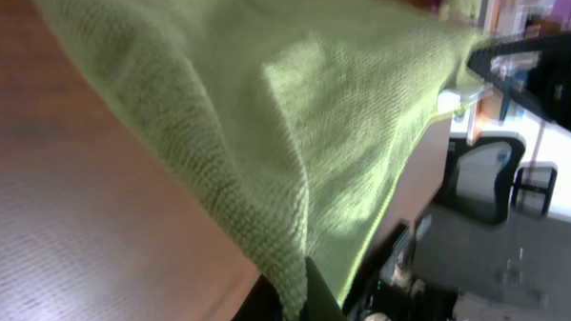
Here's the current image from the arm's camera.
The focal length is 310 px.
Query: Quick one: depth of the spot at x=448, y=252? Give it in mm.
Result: 2975 millimetres
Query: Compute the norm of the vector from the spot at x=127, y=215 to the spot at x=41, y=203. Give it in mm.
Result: 49 millimetres
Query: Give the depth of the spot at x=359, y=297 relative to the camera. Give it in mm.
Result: 523 millimetres
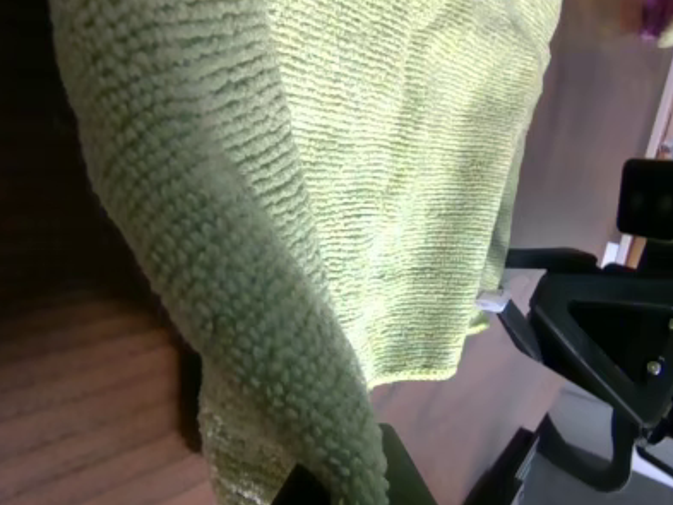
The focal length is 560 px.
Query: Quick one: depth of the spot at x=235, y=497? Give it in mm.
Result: 121 millimetres
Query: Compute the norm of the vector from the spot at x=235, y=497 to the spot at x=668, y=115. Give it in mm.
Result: 1240 millimetres
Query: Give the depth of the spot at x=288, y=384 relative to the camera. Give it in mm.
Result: 80 millimetres
